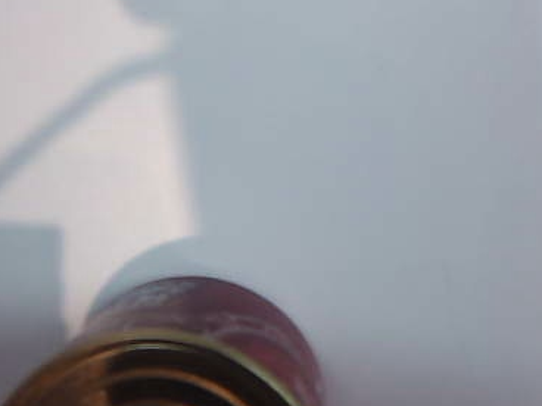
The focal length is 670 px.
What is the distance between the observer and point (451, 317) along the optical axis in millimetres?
134

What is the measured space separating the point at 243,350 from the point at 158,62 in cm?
6.0

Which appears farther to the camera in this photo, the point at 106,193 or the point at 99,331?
the point at 106,193

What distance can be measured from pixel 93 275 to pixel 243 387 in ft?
0.175

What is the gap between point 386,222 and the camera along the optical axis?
0.131 metres

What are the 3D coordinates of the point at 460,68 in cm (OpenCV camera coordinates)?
(3.5, -2.5, 12.6)

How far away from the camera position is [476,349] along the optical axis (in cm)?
13.5

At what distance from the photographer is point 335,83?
127mm

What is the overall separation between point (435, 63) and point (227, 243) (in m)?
0.052

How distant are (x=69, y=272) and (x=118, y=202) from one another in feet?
0.060

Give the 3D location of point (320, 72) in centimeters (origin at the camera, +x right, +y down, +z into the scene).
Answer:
(0.9, -2.5, 12.7)

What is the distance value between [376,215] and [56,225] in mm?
64

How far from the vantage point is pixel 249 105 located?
0.129 meters

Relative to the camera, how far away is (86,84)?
0.425 ft

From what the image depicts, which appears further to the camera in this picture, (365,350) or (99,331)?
(365,350)

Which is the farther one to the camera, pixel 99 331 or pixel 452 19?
pixel 452 19

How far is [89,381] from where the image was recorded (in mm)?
96

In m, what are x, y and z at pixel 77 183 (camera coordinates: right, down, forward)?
(-0.039, -0.004, 0.133)

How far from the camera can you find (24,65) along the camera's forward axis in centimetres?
13.0

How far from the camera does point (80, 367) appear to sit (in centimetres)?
9.6

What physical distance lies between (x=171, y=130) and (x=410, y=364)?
0.217ft
